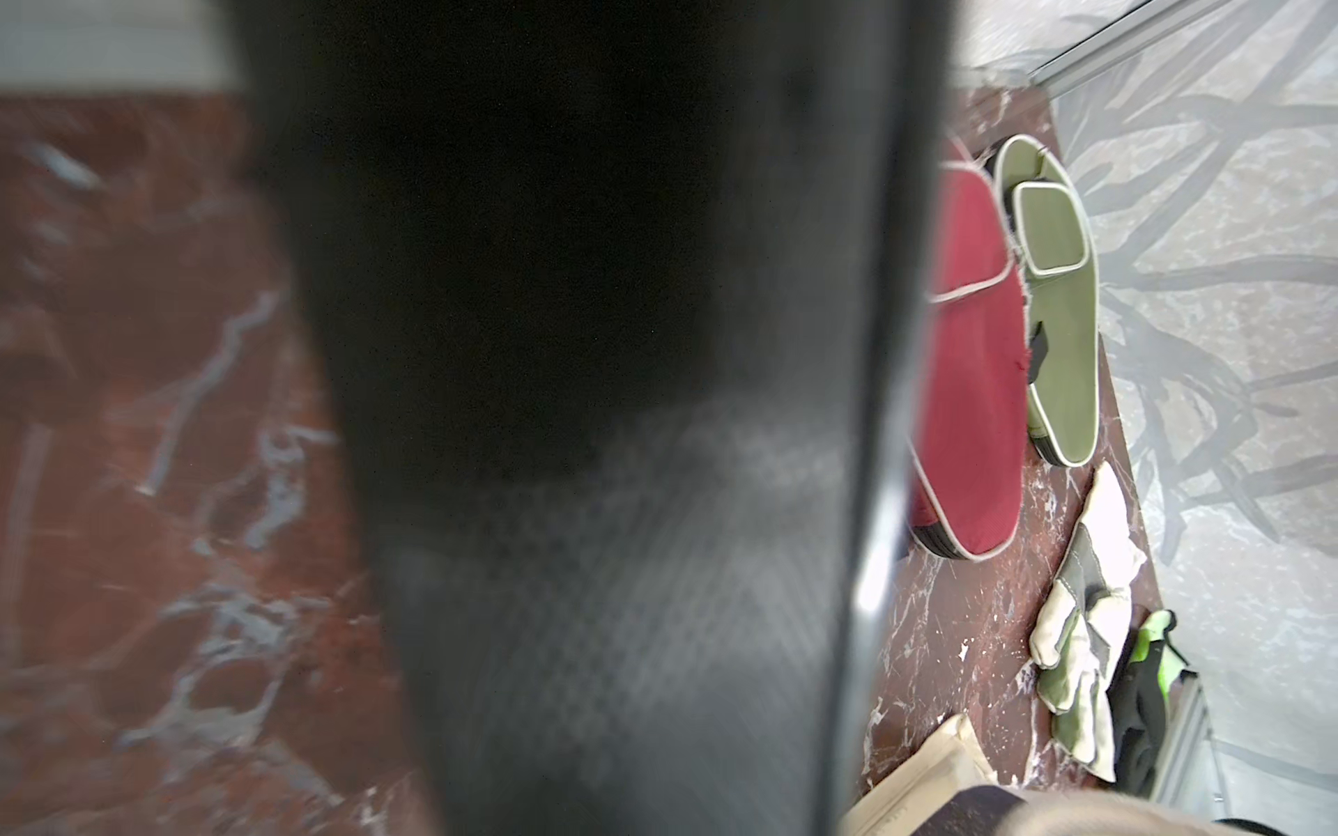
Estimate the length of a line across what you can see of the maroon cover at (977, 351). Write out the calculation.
True size ~ 24.1 cm
Endpoints: (960, 558), (992, 190)
Size in pixels = sqrt((992 - 960)**2 + (558 - 190)**2) = 369 px
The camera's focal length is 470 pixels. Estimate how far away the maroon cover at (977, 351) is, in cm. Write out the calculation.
Distance from the camera = focal length * true size / size in pixels = 470 * 24.1 / 369 = 30.7 cm
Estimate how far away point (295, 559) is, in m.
0.16
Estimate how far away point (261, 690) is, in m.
0.15
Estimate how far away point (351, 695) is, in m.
0.16
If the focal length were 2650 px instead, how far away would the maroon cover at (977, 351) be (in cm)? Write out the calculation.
Distance from the camera = focal length * true size / size in pixels = 2650 * 24.1 / 369 = 173.1 cm
